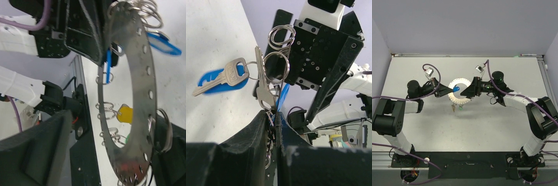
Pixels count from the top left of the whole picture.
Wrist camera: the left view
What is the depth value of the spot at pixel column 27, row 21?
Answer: 12.4 inches
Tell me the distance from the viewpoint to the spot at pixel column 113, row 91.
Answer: 18.0 inches
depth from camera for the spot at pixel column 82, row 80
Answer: 25.2 inches
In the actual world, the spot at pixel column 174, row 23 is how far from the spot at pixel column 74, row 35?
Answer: 9.5 inches
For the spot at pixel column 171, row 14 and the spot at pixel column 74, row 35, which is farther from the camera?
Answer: the spot at pixel column 171, row 14
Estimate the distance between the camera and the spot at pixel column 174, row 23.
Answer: 13.2 inches
